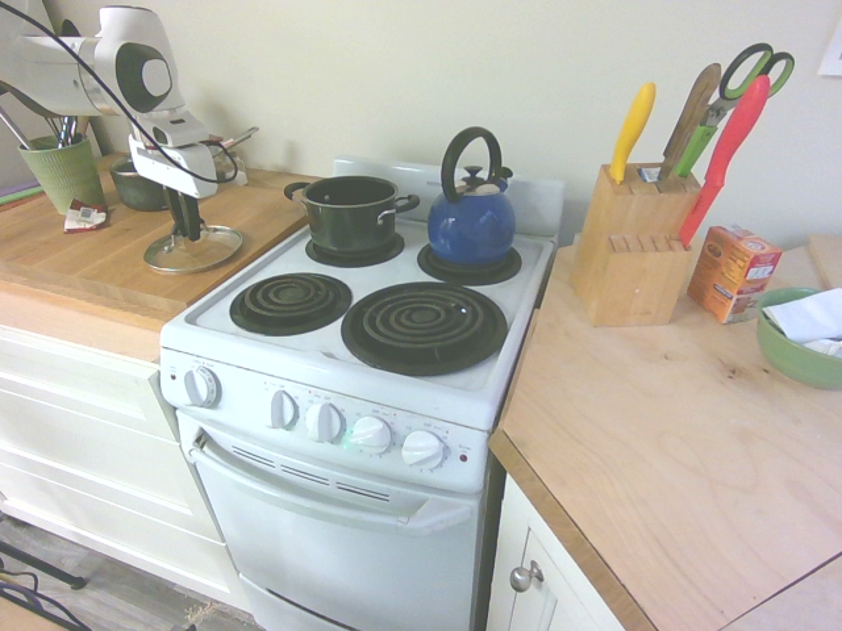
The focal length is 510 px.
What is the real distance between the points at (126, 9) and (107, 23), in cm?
3.4
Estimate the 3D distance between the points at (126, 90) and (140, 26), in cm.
10.9
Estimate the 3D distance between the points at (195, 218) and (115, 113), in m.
0.213
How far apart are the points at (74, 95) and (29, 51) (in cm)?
6.4
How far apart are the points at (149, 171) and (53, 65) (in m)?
0.231
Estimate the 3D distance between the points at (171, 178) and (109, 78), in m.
0.191
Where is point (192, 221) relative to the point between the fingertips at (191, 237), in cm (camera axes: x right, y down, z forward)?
1.9, -2.1, -3.6
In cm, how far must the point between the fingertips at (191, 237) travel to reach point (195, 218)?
4.9
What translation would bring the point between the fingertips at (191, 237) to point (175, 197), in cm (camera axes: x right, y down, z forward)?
-1.3, -6.2, -3.2
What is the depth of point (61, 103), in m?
0.664
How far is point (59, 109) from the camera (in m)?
0.675
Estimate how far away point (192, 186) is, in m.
0.777
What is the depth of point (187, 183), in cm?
78.9
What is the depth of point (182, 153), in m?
0.754
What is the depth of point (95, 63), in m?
0.636
